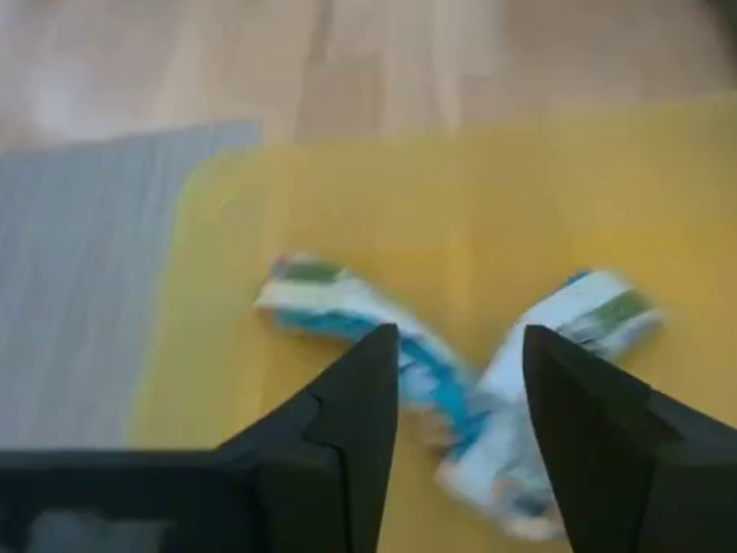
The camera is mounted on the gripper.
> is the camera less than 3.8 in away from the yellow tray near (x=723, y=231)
No
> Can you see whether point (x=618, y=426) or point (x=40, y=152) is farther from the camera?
Point (x=40, y=152)
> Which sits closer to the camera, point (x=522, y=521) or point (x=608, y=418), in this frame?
Point (x=608, y=418)
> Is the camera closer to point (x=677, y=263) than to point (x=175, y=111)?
Yes
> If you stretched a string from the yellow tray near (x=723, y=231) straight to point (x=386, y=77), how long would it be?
About 7.7 in
